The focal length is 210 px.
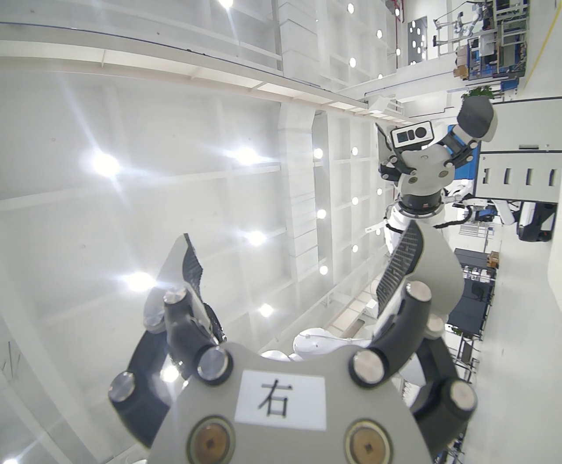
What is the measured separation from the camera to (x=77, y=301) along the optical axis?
1.988 m
